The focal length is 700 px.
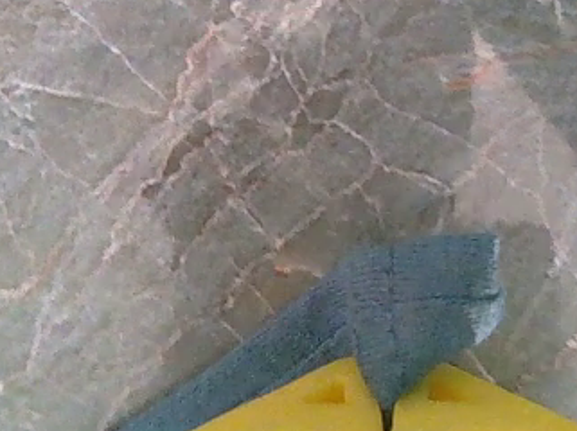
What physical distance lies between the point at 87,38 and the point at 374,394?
0.191 ft

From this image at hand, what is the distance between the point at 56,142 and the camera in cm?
9.8

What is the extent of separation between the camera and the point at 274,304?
9.9 centimetres

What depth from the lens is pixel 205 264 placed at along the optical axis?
99 millimetres

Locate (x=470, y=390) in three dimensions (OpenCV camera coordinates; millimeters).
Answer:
(21, 20, 82)

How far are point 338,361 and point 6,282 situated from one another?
0.153 feet

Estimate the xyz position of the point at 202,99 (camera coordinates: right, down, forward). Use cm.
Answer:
(-1.1, -1.6, 9.5)

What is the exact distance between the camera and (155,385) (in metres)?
0.103

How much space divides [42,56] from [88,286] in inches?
1.24

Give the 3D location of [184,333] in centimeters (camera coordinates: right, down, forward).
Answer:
(-1.4, 1.6, 10.1)

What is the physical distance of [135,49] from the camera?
9.5cm

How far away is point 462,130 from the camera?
0.092 meters

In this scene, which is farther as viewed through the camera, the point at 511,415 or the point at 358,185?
the point at 358,185

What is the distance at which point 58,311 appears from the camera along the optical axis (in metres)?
0.103

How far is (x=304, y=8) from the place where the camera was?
91mm

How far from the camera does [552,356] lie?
0.097 metres

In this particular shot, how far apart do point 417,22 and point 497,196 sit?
0.085 ft
